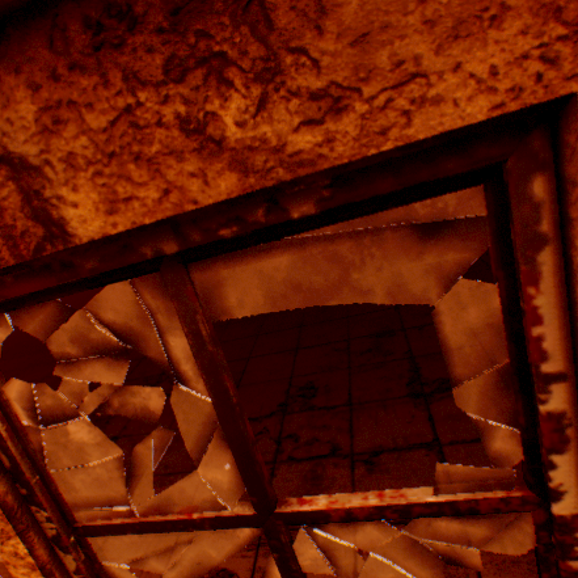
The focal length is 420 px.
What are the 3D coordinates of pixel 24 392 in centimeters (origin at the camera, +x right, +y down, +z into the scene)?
(-374, 146, 556)

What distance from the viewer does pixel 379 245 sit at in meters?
7.26

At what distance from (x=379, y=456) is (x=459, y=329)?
1727 millimetres

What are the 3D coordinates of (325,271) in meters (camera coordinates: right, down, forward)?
(0.55, -0.27, 6.77)

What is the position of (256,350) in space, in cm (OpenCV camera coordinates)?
(-40, 71, 480)

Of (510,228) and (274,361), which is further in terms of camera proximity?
(274,361)

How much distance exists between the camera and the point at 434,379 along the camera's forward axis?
136 inches

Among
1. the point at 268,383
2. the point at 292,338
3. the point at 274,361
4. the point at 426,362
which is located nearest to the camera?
the point at 426,362

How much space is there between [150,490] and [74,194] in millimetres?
2970

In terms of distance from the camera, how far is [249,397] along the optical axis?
3.91 m

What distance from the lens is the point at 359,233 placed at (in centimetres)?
826

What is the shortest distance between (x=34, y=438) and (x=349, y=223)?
759 cm

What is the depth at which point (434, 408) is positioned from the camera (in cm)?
314

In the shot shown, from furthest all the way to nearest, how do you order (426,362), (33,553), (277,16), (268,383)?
(268,383), (426,362), (33,553), (277,16)

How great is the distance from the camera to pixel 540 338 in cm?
78

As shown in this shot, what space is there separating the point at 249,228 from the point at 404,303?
14.3 feet

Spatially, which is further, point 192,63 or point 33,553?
point 33,553

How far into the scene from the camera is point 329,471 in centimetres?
282

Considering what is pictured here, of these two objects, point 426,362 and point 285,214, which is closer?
point 285,214

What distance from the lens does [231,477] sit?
2.99 metres

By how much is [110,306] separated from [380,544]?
26.0ft

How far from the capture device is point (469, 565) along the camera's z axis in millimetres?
2066

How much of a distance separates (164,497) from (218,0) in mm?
3161
